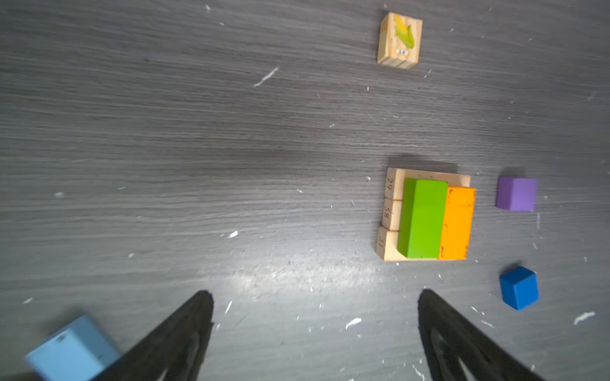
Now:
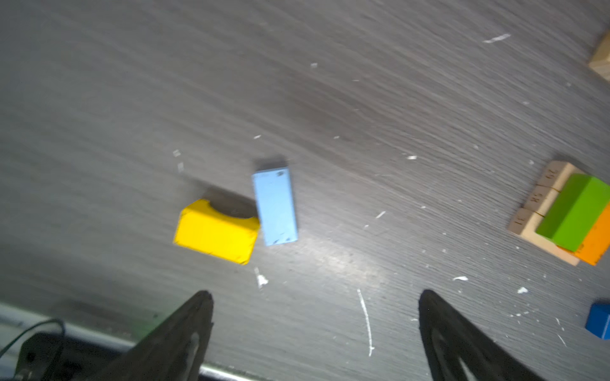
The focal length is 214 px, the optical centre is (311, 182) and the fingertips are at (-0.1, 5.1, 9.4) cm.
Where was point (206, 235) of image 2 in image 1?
out of view
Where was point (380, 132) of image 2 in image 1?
[181, 226]
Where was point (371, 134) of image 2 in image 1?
[171, 233]
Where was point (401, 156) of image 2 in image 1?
[220, 238]
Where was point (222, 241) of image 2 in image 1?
out of view
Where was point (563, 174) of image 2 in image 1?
[396, 182]
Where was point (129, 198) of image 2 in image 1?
out of view
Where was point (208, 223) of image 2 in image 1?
out of view
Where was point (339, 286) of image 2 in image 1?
out of view
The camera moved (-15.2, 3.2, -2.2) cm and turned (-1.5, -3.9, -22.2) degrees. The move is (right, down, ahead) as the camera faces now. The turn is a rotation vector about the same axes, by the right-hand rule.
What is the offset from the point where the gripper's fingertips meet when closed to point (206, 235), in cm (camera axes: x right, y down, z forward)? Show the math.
Same point in image 1: out of view, so can't triangulate
Depth ~ 16.4 cm
Right of the camera ~ -8.1 cm
Down from the camera ~ 3.8 cm
From the fingertips = (right, down, depth) - fingertips = (-8.1, 3.8, 16.4) - (-0.1, 5.1, 9.4) = (-8.0, -1.3, 7.0) cm
Would closing now pinch that exact spot? no
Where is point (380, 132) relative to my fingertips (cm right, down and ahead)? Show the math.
Same point in image 1: (181, 226)
Lens distortion: small
Without the rotation = (181, 226) rotated by (1.5, 3.9, 22.2) degrees = (195, 171)
Parallax in x = 195 - 380 = -185 px
Pixels from centre = 195 - 311 = -116 px
Depth = (focal length * move right - pixels from centre * move ahead) / parallax = (214 * (-15.2) - (-116) * (-2.2)) / (-185) = (-3252.8 - 255.2) / (-185) = -3508 / (-185) = 19.0 cm
Right of the camera ~ 6.1 cm
Down from the camera ~ -4.2 cm
From the fingertips = (right, down, depth) - fingertips = (6.1, -4.2, 19.0) - (-0.1, 5.1, 9.4) = (6.2, -9.3, 9.6) cm
Would closing now pinch that exact spot? no
